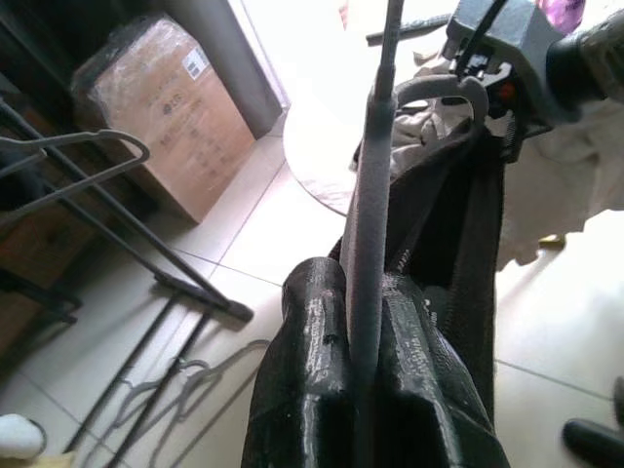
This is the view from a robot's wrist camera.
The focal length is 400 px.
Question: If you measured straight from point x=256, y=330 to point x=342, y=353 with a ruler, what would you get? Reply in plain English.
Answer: I get 38.1 in.

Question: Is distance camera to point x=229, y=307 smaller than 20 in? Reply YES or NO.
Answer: NO

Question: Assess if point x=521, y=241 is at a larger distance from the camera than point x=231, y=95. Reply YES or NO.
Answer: NO

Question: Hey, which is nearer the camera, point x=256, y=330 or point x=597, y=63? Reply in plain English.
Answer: Looks like point x=597, y=63.

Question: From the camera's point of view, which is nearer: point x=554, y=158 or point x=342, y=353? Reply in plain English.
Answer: I'd say point x=342, y=353.

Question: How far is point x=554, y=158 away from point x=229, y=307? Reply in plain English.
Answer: Estimated: 30.3 in.

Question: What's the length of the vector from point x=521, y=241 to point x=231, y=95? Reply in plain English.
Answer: 42.0 in or so.

